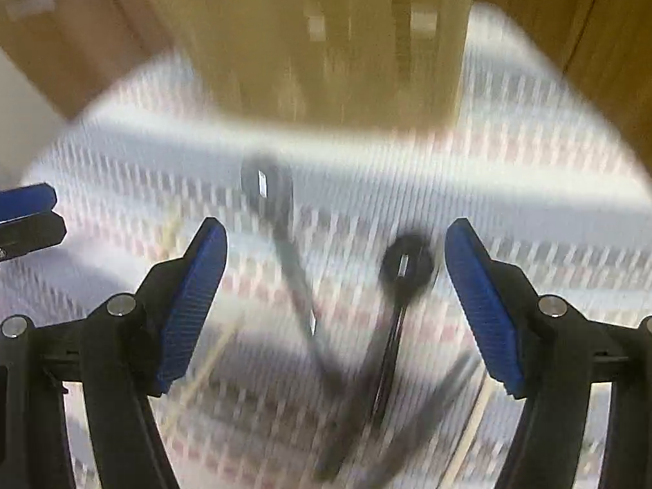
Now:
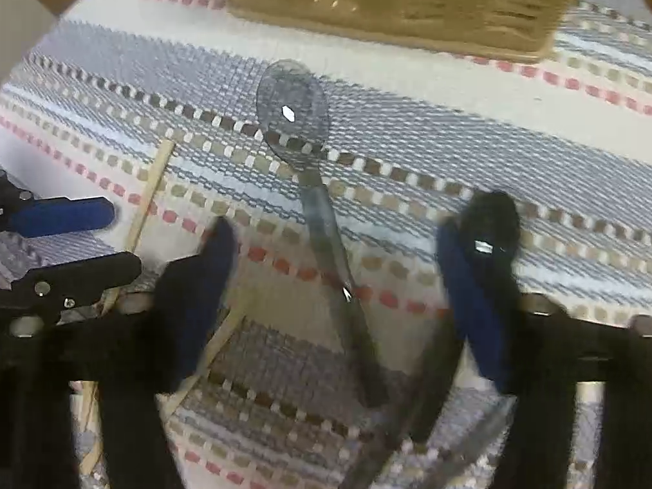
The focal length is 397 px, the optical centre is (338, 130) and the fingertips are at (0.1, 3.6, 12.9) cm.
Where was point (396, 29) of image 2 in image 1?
[339, 118]
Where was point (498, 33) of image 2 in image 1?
[408, 113]
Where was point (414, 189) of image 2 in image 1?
[356, 232]
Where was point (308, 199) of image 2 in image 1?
[279, 244]
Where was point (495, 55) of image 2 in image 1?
[413, 127]
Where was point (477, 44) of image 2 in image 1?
[398, 121]
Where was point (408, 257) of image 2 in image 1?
[353, 284]
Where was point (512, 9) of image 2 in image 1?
[413, 93]
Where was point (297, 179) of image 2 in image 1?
[271, 230]
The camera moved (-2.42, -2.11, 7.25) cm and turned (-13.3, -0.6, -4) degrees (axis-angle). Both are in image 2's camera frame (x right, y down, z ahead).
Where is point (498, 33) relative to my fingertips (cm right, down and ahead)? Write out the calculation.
Match in image 1: (408, 113)
Lens distortion: too large to triangulate
Estimated depth ≈ 17.8 cm
Right of the camera ≈ 7.8 cm
Down from the camera ≈ -4.7 cm
From the fingertips = (right, down, depth) - fingertips = (7.8, -4.7, 17.8) - (0.1, 3.6, 12.9) = (7.7, -8.3, 4.9) cm
Is that point where the fingertips would close? no
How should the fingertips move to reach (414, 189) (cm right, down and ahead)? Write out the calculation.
Match in image 1: (356, 232)
Lens distortion: small
With the camera's turn undone = (356, 232) rotated by (13.3, 0.6, 4) degrees = (356, 139)
Shift in x = 356 - 414 = -58 px
Pixels from centre = 356 - 338 = 18 px
Depth = (focal length · move right - pixels from centre · move ahead) / shift = (397 · (-2.42) - 18 · 7.25) / (-58) = (-960.74 - 130.5) / (-58) = -1091.24 / (-58) = 18.8 cm
Right of the camera = (x - centre x) · depth / focal length = (414 - 338) · 18.8 / 397 = 3.6 cm
Down from the camera = (y - centre y) · depth / focal length = (189 - 130) · 18.8 / 397 = 2.8 cm
From the fingertips = (right, down, depth) - fingertips = (3.6, 2.8, 18.8) - (0.1, 3.6, 12.9) = (3.5, -0.8, 5.9) cm
Is that point where the fingertips would close? no
